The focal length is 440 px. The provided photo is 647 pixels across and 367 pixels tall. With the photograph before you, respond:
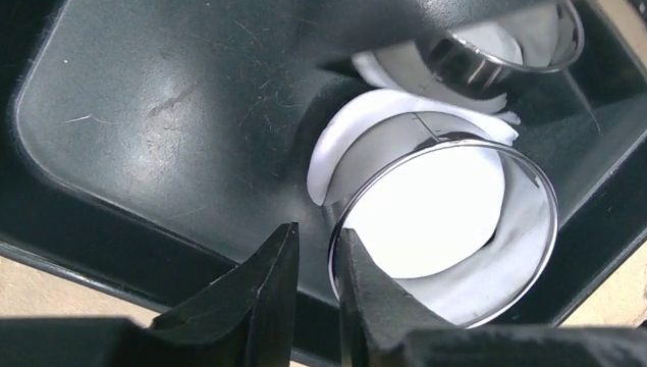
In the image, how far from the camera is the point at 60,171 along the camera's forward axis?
0.150 metres

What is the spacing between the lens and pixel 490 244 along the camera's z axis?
16.6 centimetres

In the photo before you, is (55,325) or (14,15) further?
(14,15)

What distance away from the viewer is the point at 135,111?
14.5 cm

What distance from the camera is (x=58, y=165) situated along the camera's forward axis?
0.149 m

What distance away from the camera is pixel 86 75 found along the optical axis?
0.137m

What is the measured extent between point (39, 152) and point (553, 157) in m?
0.193

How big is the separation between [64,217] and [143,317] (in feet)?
0.182

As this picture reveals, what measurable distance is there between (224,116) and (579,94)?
5.42 inches

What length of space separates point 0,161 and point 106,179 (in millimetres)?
30

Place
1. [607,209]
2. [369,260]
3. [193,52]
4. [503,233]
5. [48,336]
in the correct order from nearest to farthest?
[48,336]
[369,260]
[193,52]
[503,233]
[607,209]

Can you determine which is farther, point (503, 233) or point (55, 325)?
point (503, 233)

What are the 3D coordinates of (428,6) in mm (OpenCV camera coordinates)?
(35, -60, 143)

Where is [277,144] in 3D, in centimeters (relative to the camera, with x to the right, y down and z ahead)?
(-1.6, -1.4, 15.8)

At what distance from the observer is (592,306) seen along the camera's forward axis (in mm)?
231

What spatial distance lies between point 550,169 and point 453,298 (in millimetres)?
70

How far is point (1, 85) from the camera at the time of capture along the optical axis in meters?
0.129

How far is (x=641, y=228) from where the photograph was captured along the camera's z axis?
0.176 meters

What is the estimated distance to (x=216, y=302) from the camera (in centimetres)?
8.4

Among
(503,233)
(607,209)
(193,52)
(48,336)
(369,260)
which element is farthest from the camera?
(607,209)

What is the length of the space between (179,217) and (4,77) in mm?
69

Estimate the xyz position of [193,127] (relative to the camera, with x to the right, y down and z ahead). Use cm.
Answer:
(-4.4, -1.9, 15.0)
